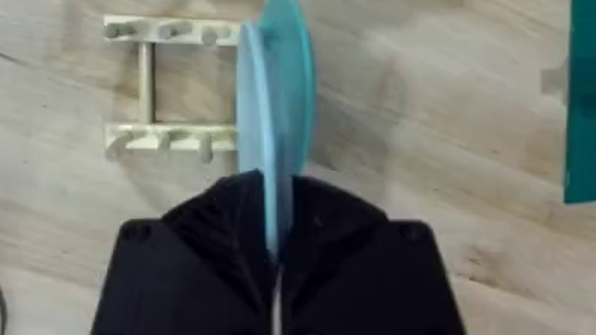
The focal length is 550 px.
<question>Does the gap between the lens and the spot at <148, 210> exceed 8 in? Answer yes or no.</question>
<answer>Yes</answer>
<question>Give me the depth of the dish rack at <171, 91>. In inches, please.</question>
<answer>14 in</answer>
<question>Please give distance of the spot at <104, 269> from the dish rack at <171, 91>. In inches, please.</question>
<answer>5 in</answer>
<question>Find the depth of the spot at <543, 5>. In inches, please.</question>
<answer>15 in</answer>
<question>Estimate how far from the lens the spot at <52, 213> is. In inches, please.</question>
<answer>14 in</answer>
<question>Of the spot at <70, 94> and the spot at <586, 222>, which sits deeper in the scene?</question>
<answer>The spot at <586, 222></answer>
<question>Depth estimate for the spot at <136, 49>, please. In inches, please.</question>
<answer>14 in</answer>
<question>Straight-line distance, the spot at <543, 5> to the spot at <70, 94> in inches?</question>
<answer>13 in</answer>
